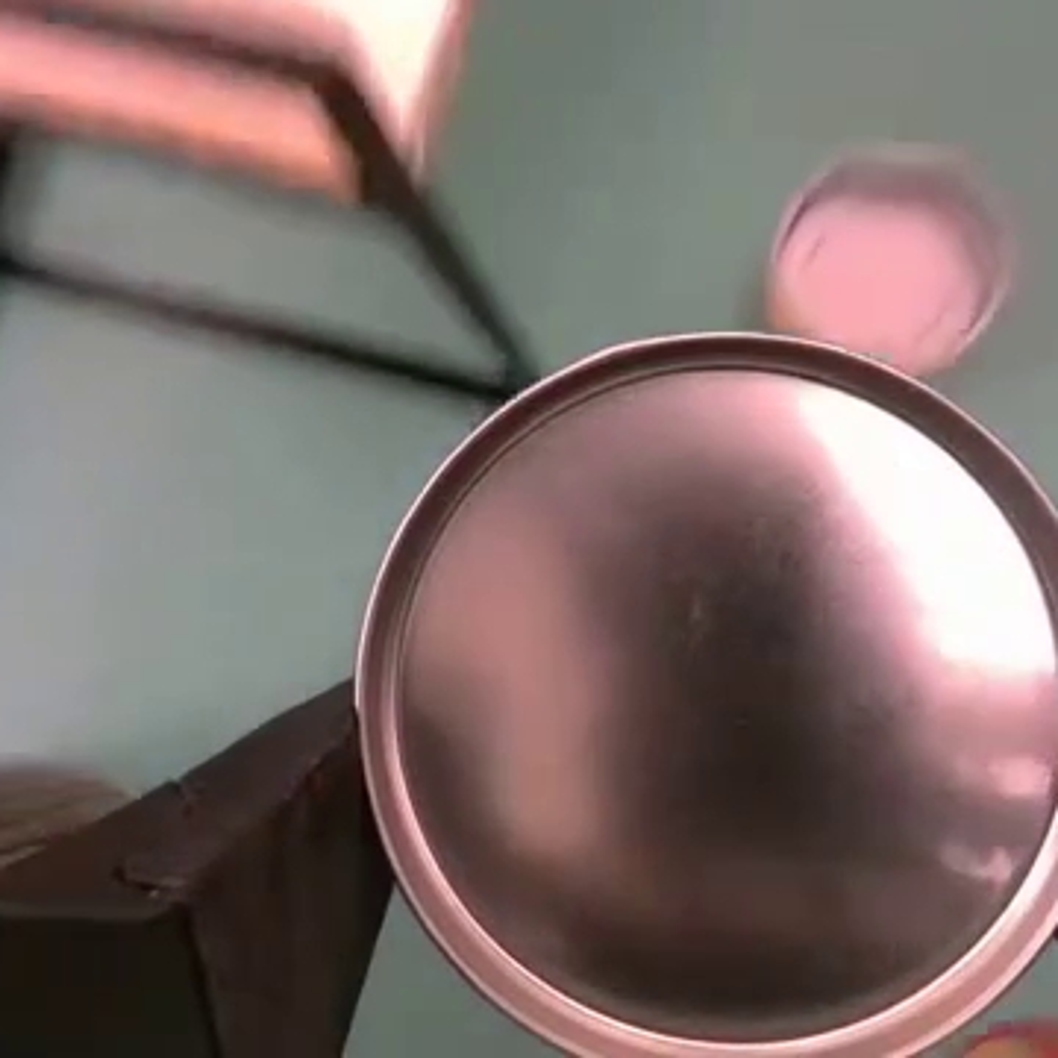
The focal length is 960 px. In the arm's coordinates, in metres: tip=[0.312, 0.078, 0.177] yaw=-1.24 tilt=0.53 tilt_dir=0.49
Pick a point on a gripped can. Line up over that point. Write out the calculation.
Gripped can: pixel (739, 692)
Where the gripper would land: (707, 703)
Error right in the picture ≈ 0.003 m
Error up in the picture ≈ 0.001 m
Picture right, in the arm's axes = (cos(yaw), sin(yaw)) = (cos(-1.24), sin(-1.24)) = (0.325, -0.946)
Picture up, in the arm's axes = (-sin(yaw), cos(yaw)) = (0.946, 0.325)
Move = error right × picture right + error up × picture up = 0.003 × (0.325, -0.946) + 0.001 × (0.946, 0.325) = (0.002, -0.003) m
New position = tip + move = (0.312, 0.078) + (0.002, -0.003) = (0.314, 0.075) m
Length of the move = √(0.002² + (-0.003)²) = 0.004 m
Already lined up (within 0.02 m)? 0.004 < 0.02, so yes
